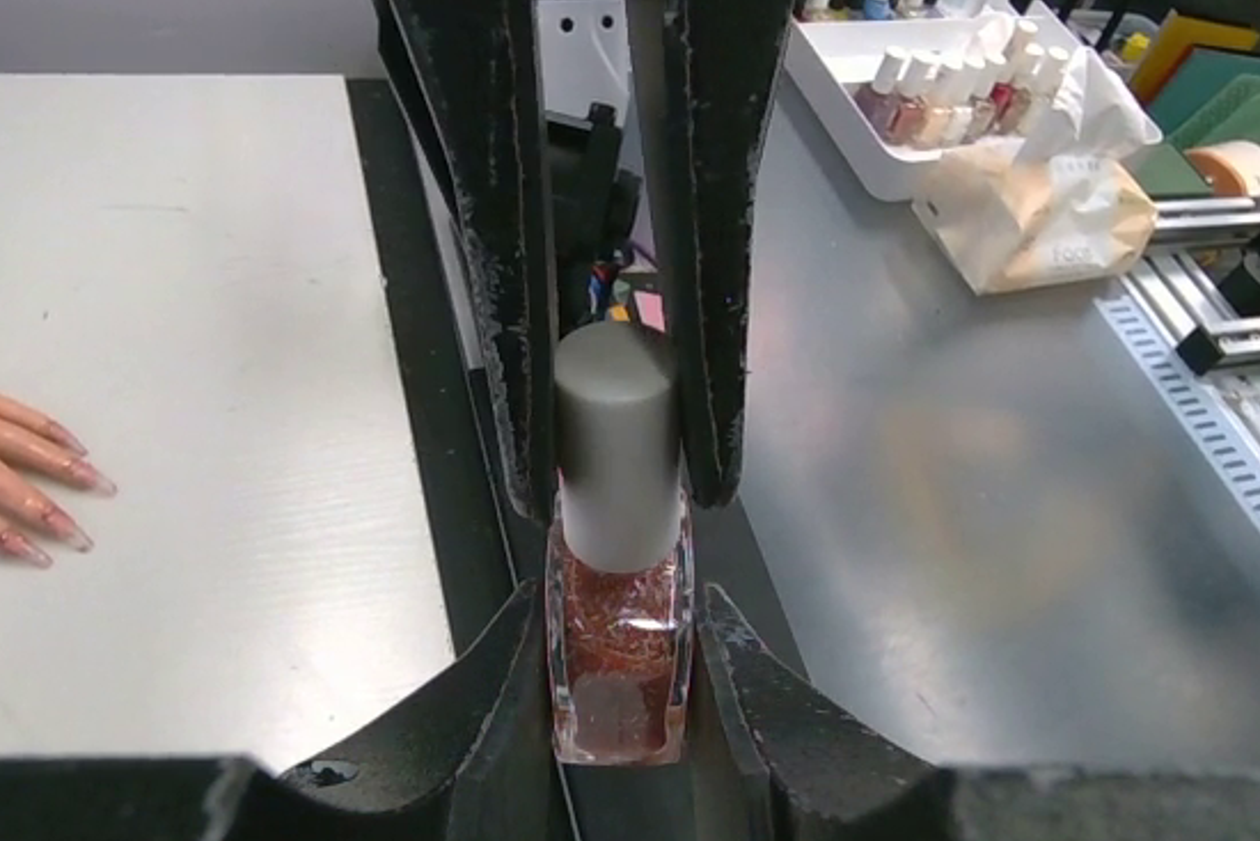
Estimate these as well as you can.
For the sentence 'the small round whitish cap at pixel (615,365) is ___ than the tan bag at pixel (1064,221)', which word would give a correct statement, bigger or smaller? smaller
Which would need the larger protective sleeve, the tan bag at pixel (1064,221) or the small round whitish cap at pixel (615,365)? the tan bag
